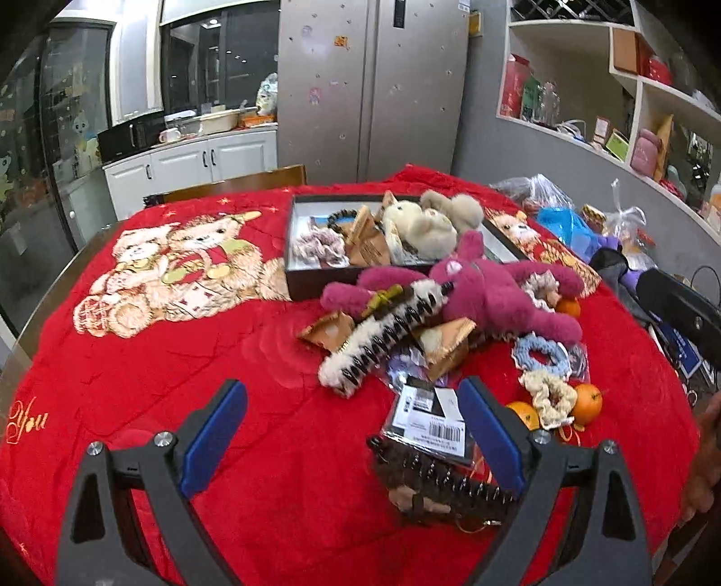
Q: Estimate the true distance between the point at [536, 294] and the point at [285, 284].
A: 29.2 cm
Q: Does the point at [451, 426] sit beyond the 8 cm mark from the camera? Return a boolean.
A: true
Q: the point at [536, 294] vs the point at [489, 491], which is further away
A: the point at [536, 294]
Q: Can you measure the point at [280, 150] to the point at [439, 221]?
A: 111.5 cm
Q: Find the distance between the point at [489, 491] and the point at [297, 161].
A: 136.7 cm
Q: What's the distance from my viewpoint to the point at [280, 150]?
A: 113.2 cm
